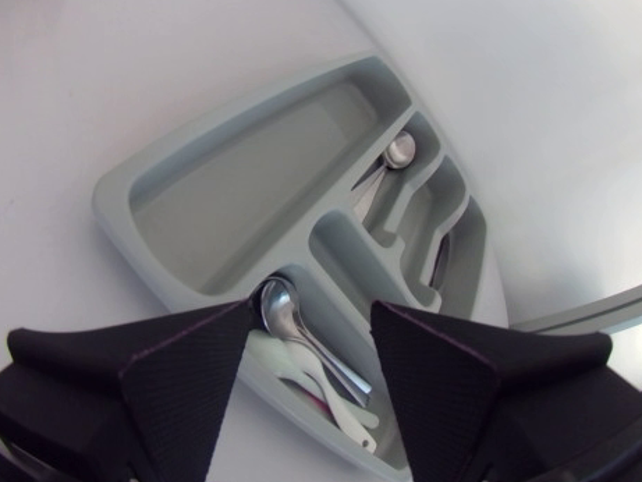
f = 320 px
(1) What is the distance between the camera and the organizer near (217, 215) in millimetres?
Solution: Somewhere near 193mm.
(2) Depth ordering question: the spot at pixel (350, 211) in front of the spoon near (275, 309) relative to the camera? Write 1 for yes and 0 for no.
Solution: 0
(3) Estimate the distance from the camera to the spot at pixel (446, 273). I need it in millimetres.
Solution: 369mm, roughly.
(4) distance from camera to the spot at pixel (213, 113) in millimetres?
Solution: That's 164mm.
(5) What distance separates the spot at pixel (401, 22) from the camera in millimetres?
Solution: The depth is 480mm.
(6) distance from camera to the spot at pixel (96, 109) in millimetres?
Solution: Its depth is about 151mm.
(7) Estimate the camera's range to the spot at pixel (181, 383). I need it in millimetres.
Solution: Approximately 65mm.
